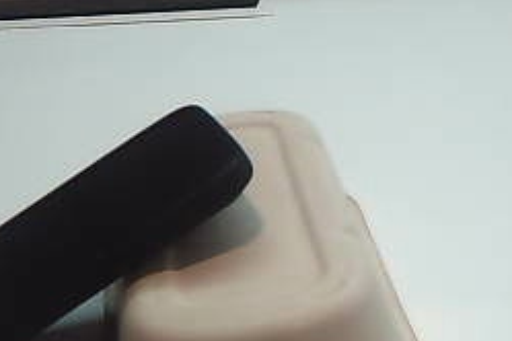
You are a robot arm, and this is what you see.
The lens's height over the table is 0.225 m.
